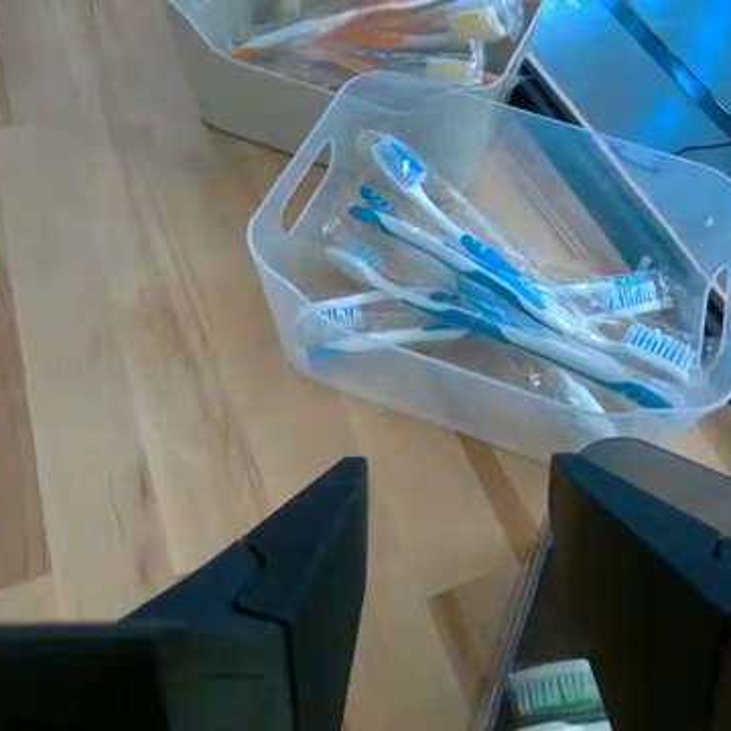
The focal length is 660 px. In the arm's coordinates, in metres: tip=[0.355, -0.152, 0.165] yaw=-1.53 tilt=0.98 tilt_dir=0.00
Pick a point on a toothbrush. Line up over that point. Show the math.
Toothbrush: pixel (350, 256)
Spot straight below the gripper: (405, 679)
Error right in the image: about -0.031 m
Error up in the image: about 0.188 m
Image right, in the arm's axes = (cos(yaw), sin(yaw)) = (cos(-1.53), sin(-1.53)) = (0.041, -0.999)
Image up, in the arm's axes = (-sin(yaw), cos(yaw)) = (0.999, 0.041)
Move = error right * image right + error up * image up = -0.031 * (0.041, -0.999) + 0.188 * (0.999, 0.041) = (0.187, 0.039) m
Goal = tip + move = (0.355, -0.152) + (0.187, 0.039) = (0.542, -0.113) m
Length of the move = sqrt(0.187^2 + 0.039^2) = 0.191 m
Lined up already (within 0.02 m)? 0.191 >= 0.02, so no
